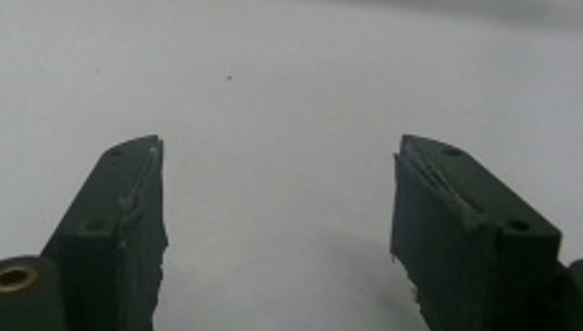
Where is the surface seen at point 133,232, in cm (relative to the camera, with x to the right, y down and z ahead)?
(-2.2, 0.9, 7.4)

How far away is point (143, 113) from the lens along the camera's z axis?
15.5 centimetres

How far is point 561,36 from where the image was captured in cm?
16.0

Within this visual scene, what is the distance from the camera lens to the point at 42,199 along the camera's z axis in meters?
0.14

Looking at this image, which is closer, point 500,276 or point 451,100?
point 500,276

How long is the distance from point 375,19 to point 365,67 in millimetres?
20

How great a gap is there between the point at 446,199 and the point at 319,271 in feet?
0.17

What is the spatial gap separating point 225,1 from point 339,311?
0.11 meters

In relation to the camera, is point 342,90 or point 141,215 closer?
point 141,215

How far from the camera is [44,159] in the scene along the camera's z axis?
14.8cm

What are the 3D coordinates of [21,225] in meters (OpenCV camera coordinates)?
(-0.070, 0.016, 0.137)

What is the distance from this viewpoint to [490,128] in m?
0.14

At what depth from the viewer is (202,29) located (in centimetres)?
17.1

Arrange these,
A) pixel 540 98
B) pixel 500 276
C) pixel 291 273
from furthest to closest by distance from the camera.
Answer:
pixel 540 98 > pixel 291 273 > pixel 500 276

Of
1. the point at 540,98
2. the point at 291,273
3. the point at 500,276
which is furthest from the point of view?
the point at 540,98

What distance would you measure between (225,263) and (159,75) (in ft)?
0.21

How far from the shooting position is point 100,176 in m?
0.08

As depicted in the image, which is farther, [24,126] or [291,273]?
[24,126]

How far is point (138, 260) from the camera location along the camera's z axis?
0.253ft

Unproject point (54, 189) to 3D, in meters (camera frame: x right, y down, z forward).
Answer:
(-0.063, 0.006, 0.142)

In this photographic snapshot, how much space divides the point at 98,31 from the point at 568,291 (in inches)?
6.07

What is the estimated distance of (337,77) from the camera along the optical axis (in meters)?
0.16

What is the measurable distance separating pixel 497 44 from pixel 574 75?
0.82 inches
